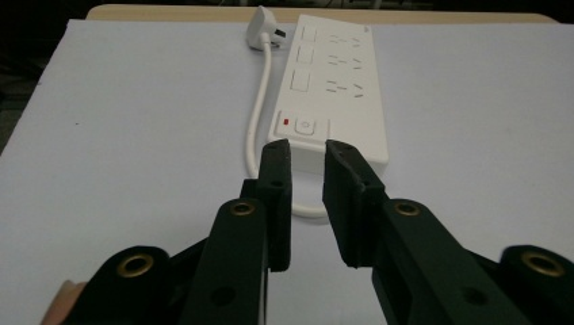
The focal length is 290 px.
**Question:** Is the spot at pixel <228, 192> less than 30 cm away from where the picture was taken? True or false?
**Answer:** True

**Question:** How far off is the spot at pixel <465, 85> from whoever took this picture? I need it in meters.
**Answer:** It's roughly 0.323 m from the lens.

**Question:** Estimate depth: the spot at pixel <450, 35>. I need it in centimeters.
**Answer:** About 40.8 cm from the camera.

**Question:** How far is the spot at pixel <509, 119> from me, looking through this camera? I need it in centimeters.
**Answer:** Depth: 28.8 cm.

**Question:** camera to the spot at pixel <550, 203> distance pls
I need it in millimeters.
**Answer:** It's about 219 mm away.

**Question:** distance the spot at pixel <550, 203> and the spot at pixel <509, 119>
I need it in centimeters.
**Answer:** That's roughly 10.3 cm.

